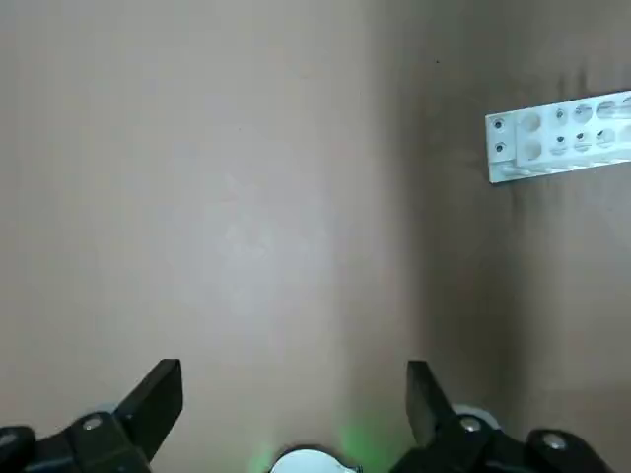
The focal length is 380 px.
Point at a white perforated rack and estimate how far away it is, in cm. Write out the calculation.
Location: (573, 135)
Edges: (555, 104), (565, 171)
Apparent size = √((565 − 555)² + (171 − 104)²) = 68 px
Actual size ≈ 9.6 cm
Distance from the camera = focal length × actual size / apparent size = 380 × 9.6 / 68 = 53.6 cm
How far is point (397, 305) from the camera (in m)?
0.63
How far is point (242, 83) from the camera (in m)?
0.55
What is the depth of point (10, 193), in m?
0.61
